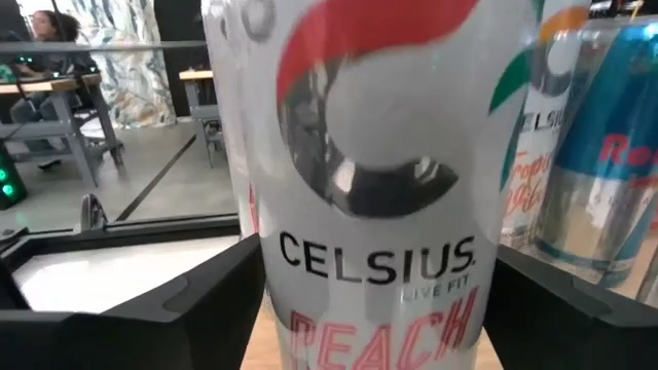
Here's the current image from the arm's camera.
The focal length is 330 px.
(1) Does moving the tall can at (599, 205) rightward, as the camera sees it, eat into the gap between it and the white can at (382, 103)?
Solution: no
(2) If I tell someone to run a cable straight from the camera to one object, which needs more cable, the tall can at (599, 205) or the white can at (382, 103)?
Solution: the tall can
(3) Imagine walking toward the camera from a point far beyond both objects along its line of sight. Which would you reach first, the tall can at (599, 205) or the white can at (382, 103)?
Solution: the tall can
(4) Dragging the tall can at (599, 205) to the left in the image: away from the centre or toward the centre?
Solution: toward the centre
(5) Which side of the photo, bottom or top, should a crop start from so that the white can at (382, 103) disappears before the tall can at (599, 205)?
Solution: top
